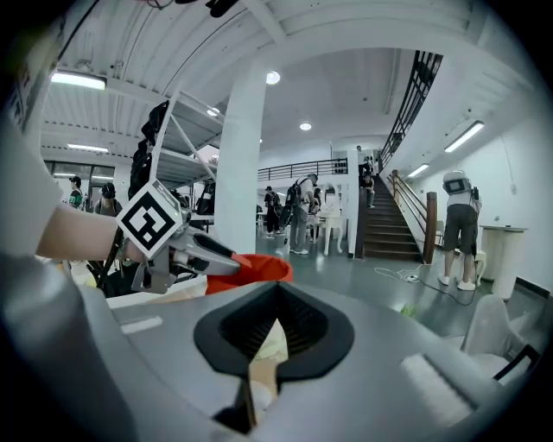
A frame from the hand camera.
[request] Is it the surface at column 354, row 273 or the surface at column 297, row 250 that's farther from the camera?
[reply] The surface at column 297, row 250.
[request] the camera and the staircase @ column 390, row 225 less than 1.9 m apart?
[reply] No.
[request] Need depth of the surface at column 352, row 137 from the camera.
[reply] 5.28 m.
